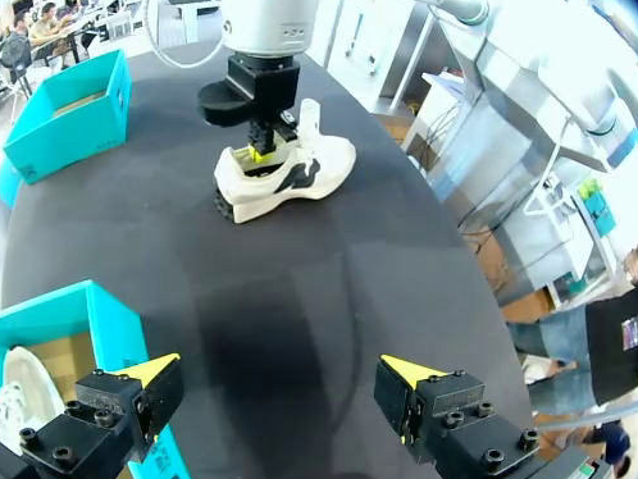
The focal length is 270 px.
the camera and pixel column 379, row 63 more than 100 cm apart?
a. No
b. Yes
b
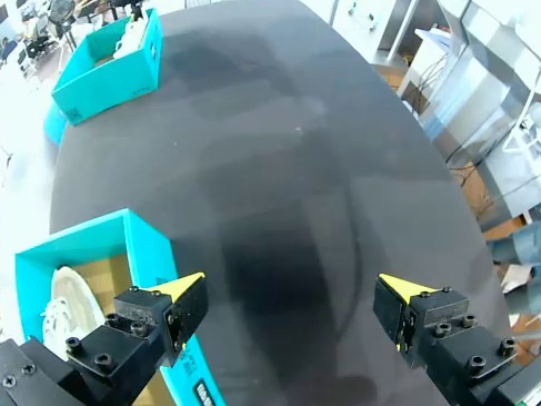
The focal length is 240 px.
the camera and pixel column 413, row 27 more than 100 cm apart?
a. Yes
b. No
a
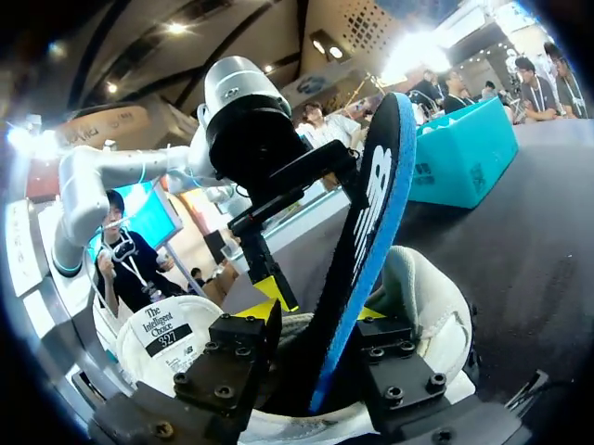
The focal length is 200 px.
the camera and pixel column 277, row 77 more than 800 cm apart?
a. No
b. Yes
a
